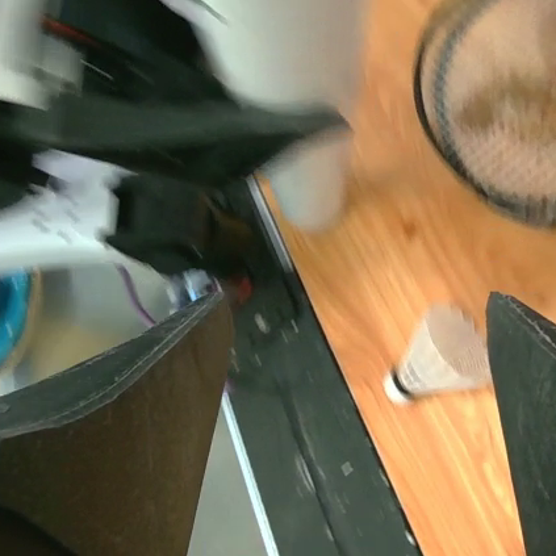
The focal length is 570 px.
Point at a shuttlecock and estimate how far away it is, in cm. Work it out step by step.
Pixel: (443, 366)
Edge pixels: (424, 315), (440, 390)
Size in pixels = sqrt((440 - 424)^2 + (390 - 315)^2) = 77 px
Physical size: about 5.2 cm
Distance = focal length * physical size / size in pixels = 570 * 5.2 / 77 = 38.5 cm
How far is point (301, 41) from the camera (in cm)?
19.1
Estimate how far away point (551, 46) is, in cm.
44.0
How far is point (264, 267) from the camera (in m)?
0.550
